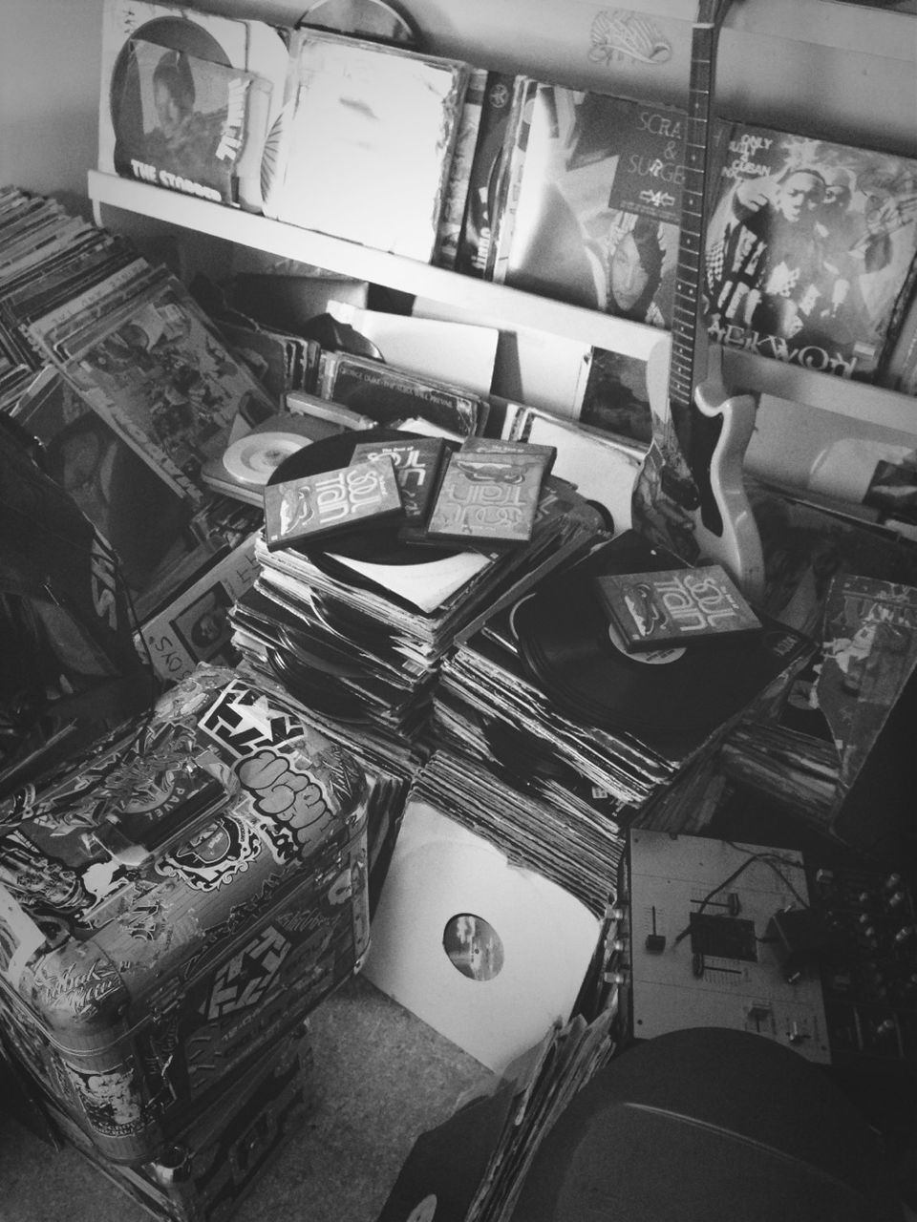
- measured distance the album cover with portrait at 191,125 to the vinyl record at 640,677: 1.09 m.
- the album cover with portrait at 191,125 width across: 0.22 m.
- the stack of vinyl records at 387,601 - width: 0.38 m.
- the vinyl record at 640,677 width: 0.30 m.
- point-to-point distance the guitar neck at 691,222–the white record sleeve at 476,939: 0.97 m.
